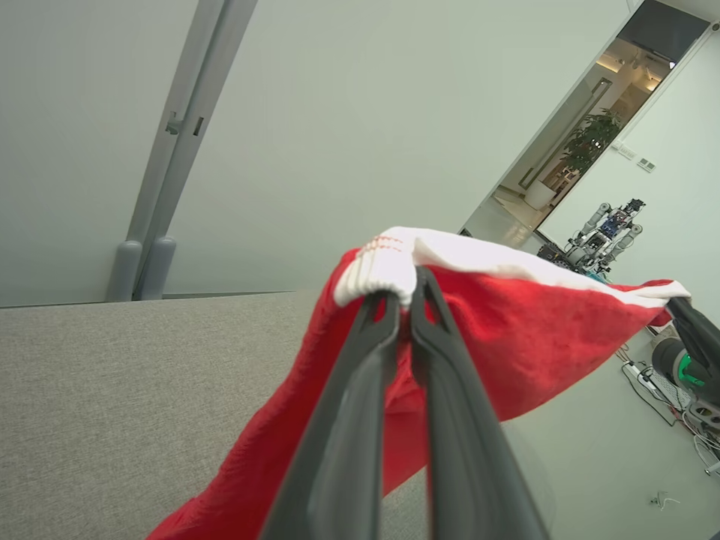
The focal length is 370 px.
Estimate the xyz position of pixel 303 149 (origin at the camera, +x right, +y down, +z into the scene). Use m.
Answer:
(-0.113, -0.241, 0.736)

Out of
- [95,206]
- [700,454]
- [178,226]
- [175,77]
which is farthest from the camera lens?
[700,454]

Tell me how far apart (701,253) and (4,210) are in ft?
12.805

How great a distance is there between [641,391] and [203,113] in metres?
2.558

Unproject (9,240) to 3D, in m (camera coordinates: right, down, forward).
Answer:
(-0.522, -0.044, 0.562)

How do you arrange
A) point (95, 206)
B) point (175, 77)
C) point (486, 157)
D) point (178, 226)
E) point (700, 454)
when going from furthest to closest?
1. point (700, 454)
2. point (486, 157)
3. point (178, 226)
4. point (95, 206)
5. point (175, 77)

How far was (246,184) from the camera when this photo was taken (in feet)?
2.386

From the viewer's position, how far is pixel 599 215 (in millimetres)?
2799

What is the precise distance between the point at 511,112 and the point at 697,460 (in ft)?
6.709

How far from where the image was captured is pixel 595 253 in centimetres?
275.9

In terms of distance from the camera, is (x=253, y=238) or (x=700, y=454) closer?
(x=253, y=238)

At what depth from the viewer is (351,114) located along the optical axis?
2.416 ft

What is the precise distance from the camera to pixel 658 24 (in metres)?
3.078

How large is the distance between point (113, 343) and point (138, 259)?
361 millimetres

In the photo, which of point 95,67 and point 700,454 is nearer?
point 95,67

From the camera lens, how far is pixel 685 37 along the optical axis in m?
2.918

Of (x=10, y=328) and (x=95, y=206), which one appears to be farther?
(x=95, y=206)

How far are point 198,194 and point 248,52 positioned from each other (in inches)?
10.41

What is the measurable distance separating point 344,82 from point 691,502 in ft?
6.628

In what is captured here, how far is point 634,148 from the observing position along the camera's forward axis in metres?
3.095

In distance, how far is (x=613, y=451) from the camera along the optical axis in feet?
4.511

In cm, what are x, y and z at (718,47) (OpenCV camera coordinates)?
(309.0, -193.0, 271.0)

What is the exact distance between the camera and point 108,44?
1.520 ft
